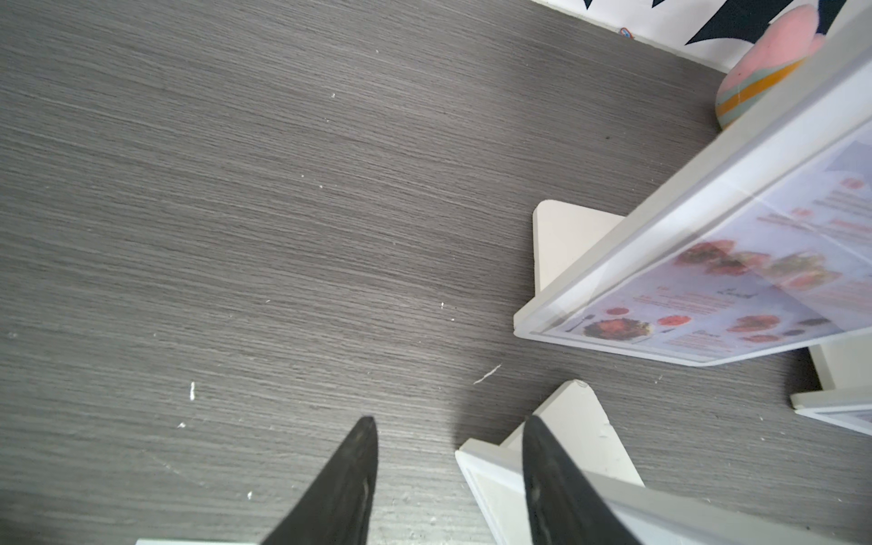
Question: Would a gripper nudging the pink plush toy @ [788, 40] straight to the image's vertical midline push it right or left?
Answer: left

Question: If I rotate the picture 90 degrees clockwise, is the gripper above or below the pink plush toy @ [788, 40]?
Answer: above

